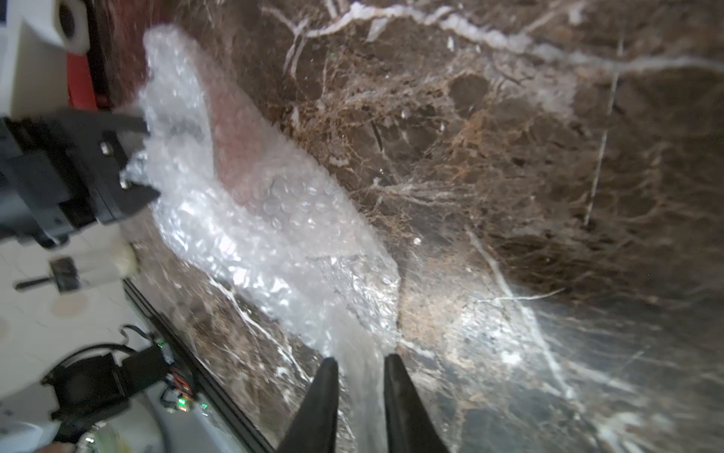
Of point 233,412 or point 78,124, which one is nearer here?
point 78,124

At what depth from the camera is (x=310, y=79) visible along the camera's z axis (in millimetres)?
163

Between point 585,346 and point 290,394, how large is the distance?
0.245 metres

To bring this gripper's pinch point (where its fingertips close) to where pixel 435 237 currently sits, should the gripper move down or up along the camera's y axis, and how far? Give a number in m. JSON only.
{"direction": "up", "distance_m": 0.045}

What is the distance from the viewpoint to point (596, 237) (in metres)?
0.096

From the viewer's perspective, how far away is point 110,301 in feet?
2.263

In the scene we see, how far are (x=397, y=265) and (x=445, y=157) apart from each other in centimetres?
6.2

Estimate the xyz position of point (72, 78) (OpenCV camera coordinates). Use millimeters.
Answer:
(-434, -206, 381)

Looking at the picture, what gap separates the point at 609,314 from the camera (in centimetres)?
9.8

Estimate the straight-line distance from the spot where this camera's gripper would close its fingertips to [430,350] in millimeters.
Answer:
68

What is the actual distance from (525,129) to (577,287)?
63 millimetres

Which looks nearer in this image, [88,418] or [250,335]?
[250,335]

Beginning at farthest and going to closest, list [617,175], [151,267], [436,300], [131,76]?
[151,267]
[131,76]
[436,300]
[617,175]

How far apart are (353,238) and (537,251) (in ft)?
0.306

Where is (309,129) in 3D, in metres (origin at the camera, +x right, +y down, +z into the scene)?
(-0.034, -0.060, 0.171)

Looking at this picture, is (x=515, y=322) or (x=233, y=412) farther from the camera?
(x=233, y=412)

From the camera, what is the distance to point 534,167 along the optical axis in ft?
0.338

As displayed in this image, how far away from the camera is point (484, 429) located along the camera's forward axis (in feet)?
0.450

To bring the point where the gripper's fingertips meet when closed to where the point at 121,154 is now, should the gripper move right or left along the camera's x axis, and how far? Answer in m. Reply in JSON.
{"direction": "left", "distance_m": 0.157}

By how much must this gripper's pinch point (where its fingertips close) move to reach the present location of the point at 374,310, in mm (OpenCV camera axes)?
(8, -2, 62)

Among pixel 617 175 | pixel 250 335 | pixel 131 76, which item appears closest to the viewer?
pixel 617 175

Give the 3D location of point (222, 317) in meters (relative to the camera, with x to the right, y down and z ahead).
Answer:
(-0.173, 0.107, 0.316)

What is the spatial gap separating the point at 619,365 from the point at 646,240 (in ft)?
0.155

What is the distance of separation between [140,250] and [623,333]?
0.649 meters

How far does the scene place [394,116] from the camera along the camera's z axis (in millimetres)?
134

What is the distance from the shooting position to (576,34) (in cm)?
8.9

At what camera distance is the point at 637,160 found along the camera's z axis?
86 mm
